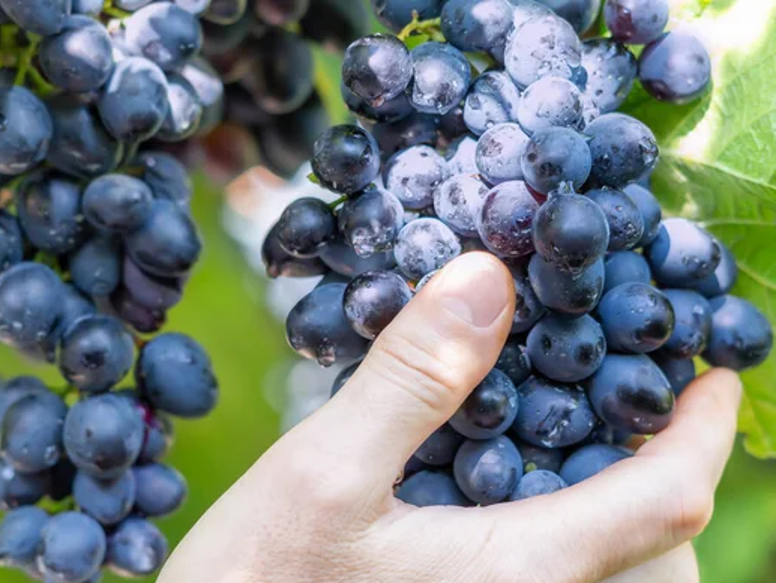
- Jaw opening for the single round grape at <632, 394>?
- 1.7 centimetres
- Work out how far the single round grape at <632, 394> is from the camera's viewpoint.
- 35.7 centimetres
